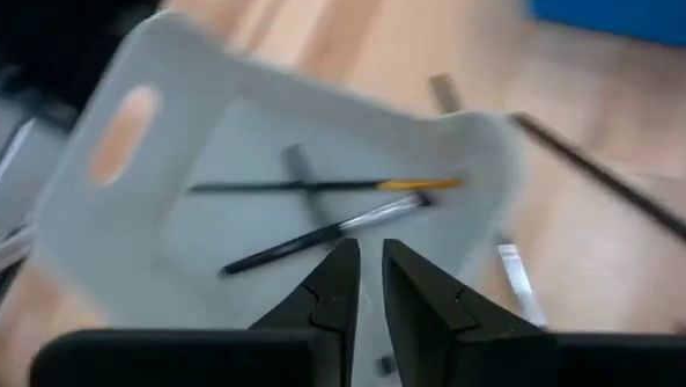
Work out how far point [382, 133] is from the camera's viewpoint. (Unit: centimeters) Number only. 20.9
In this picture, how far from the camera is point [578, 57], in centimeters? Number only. 20.7
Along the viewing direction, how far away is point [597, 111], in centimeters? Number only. 19.8
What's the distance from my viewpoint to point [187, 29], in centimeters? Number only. 18.9
